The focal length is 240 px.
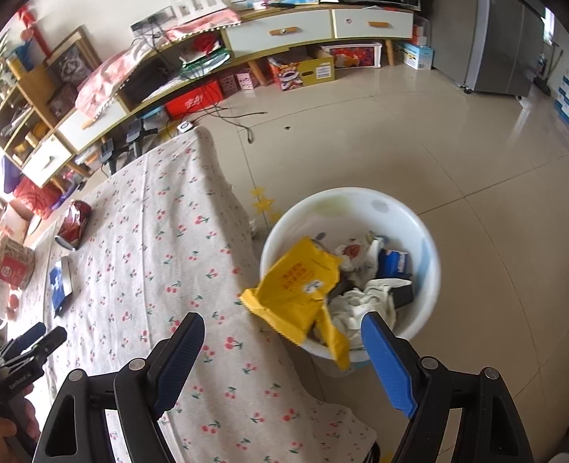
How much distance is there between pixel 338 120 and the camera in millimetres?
822

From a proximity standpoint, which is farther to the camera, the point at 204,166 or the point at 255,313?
the point at 204,166

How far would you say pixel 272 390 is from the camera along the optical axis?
17.5cm

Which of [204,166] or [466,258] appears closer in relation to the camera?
[204,166]

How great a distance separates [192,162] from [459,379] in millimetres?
388

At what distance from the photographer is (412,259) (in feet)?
0.845

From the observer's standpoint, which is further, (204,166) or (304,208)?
(204,166)

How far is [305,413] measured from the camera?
0.589 ft

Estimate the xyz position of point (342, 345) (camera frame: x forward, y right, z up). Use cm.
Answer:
(17.9, 4.9, -9.4)

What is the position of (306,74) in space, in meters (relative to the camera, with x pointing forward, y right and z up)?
(0.940, 0.101, 0.734)

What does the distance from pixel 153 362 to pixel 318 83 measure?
1.218m

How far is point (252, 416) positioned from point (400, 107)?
1.093 m

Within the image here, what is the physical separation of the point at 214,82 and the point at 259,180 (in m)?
0.672

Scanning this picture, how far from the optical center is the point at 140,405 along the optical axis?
0.150 feet

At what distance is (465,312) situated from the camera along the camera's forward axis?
1.426ft

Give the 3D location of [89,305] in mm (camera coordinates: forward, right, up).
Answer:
(249, -283, -100)

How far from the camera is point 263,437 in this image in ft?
0.499

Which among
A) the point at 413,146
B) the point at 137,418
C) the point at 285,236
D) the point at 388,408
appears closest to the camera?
the point at 137,418

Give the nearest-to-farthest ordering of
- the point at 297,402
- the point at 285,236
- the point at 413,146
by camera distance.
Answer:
the point at 297,402, the point at 285,236, the point at 413,146

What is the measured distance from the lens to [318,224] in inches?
11.86

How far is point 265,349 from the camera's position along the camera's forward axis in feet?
0.651

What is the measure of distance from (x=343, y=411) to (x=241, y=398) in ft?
0.667

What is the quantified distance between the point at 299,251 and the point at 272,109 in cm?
85.8
